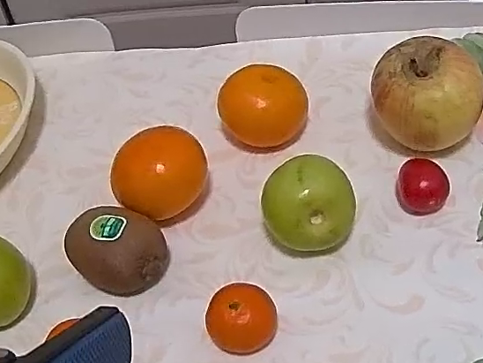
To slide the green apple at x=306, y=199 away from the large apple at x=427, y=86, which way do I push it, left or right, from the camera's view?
Left.
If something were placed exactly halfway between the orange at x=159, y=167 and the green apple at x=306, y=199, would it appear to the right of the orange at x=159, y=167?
Yes.
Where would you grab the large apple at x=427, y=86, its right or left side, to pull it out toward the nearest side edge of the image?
Right.
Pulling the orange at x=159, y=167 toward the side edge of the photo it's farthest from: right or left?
Right.
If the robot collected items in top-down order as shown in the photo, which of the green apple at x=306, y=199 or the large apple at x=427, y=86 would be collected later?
The green apple.
